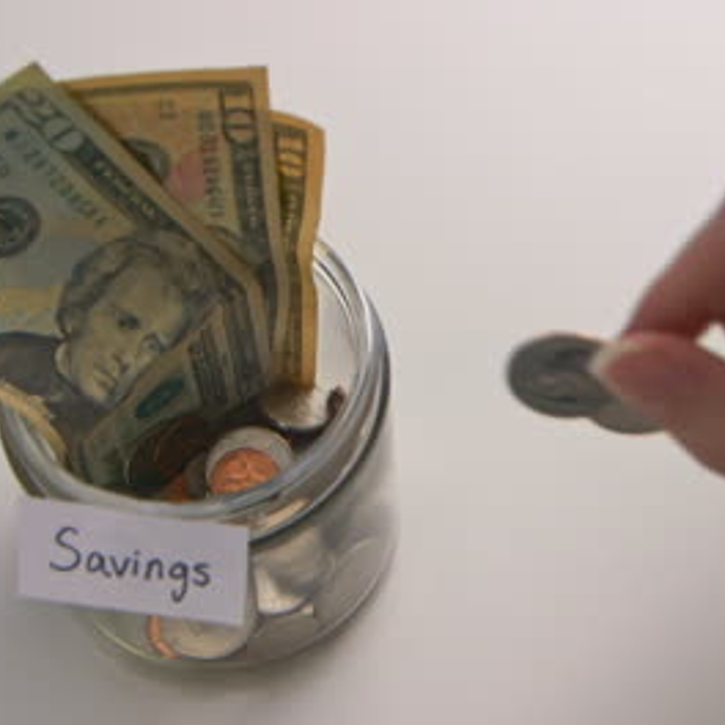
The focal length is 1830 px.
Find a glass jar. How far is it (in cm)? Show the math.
Location: (284, 512)
Edge pixels: (130, 649), (388, 358)
Size in the image = sqrt((388 - 130)^2 + (649 - 358)^2) = 389 px
Actual size ≈ 8.5 cm
Distance from the camera = focal length * actual size / size in the image = 1830 * 8.5 / 389 = 40.0 cm
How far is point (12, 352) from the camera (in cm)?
39.0
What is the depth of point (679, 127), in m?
0.50
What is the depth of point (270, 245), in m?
0.39
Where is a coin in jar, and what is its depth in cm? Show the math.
Location: (245, 459)
Edge pixels: (207, 476), (286, 443)
Size in the image = sqrt((286 - 207)^2 + (476 - 443)^2) = 86 px
Actual size ≈ 2.0 cm
Distance from the camera = focal length * actual size / size in the image = 1830 * 2.0 / 86 = 42.6 cm
